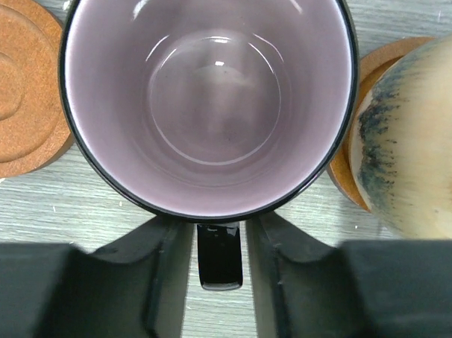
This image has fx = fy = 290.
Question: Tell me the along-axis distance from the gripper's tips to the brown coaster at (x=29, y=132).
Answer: Only counting the approach direction, the brown coaster at (x=29, y=132) is forward of the fingertip plane by 4.0 centimetres.

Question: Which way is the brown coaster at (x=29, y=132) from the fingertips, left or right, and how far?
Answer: Seen from the wrist camera, the brown coaster at (x=29, y=132) is offset from the fingertips by 11.2 centimetres to the left.

